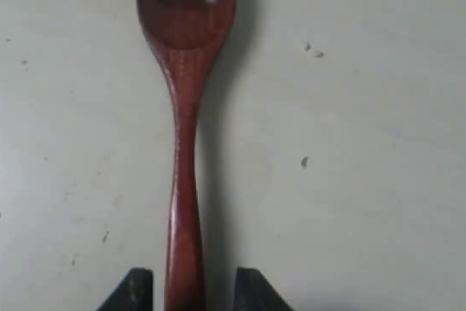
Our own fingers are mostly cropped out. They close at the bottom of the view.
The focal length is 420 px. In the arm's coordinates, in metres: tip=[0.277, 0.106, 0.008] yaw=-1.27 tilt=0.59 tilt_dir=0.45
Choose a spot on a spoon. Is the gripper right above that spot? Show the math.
Spoon: pixel (186, 31)
Spot straight below the gripper: (199, 296)
Error right in the picture ~ -0.007 m
Error up in the picture ~ 0.101 m
Picture right, in the arm's axes = (cos(yaw), sin(yaw)) = (cos(-1.27), sin(-1.27)) = (0.296, -0.955)
Picture up, in the arm's axes = (-sin(yaw), cos(yaw)) = (0.955, 0.296)
Move = error right * picture right + error up * picture up = -0.007 * (0.296, -0.955) + 0.101 * (0.955, 0.296) = (0.094, 0.037) m
New position = tip + move = (0.277, 0.106) + (0.094, 0.037) = (0.371, 0.143) m
Distance to move = sqrt(0.094**2 + 0.037**2) = 0.101 m
Lined up (within 0.02 m)? 0.101 >= 0.02, so no
